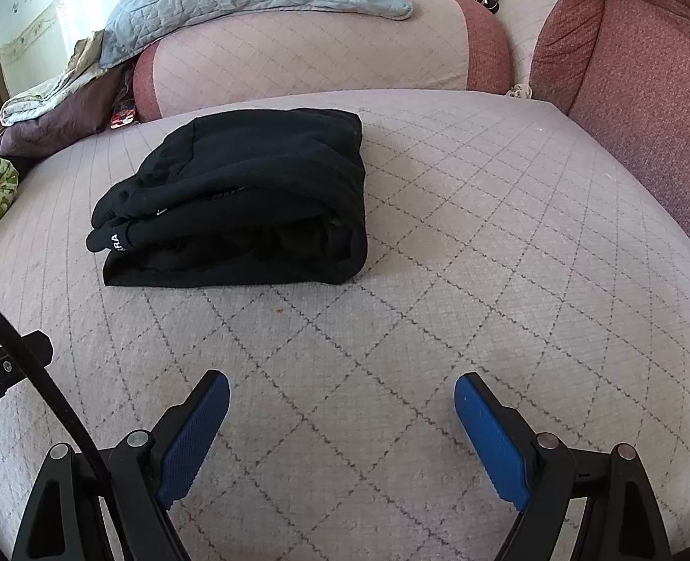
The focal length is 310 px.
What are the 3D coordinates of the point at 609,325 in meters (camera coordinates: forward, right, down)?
(0.132, 0.153, 0.025)

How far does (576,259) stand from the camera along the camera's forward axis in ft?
0.56

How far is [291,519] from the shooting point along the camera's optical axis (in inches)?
3.67

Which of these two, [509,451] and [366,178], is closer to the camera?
[509,451]

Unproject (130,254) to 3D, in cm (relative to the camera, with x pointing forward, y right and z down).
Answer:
(17.8, -14.7, -1.8)

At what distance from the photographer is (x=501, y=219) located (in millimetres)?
204

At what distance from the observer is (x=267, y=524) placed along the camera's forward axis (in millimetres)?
91

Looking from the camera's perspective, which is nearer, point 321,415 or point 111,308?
point 321,415

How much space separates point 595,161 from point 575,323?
29.9 cm

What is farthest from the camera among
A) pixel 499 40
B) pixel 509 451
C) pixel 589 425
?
pixel 499 40

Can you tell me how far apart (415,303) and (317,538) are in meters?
0.12

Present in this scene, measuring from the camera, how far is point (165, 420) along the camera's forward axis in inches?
3.00

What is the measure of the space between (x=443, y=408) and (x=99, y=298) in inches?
9.18

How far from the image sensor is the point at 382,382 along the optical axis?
0.432 ft

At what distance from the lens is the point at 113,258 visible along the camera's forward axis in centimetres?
17.2

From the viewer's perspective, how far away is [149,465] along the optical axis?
0.06 m

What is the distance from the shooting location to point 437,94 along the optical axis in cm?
42.8

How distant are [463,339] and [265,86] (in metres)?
0.57

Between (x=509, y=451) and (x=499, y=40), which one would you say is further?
(x=499, y=40)

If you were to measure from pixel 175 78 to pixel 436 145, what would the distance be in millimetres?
557

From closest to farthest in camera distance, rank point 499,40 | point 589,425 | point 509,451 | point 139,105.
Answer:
point 509,451, point 589,425, point 499,40, point 139,105

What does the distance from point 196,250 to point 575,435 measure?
8.93 inches

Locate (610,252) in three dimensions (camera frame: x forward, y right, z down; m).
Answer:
(0.175, 0.203, -0.023)
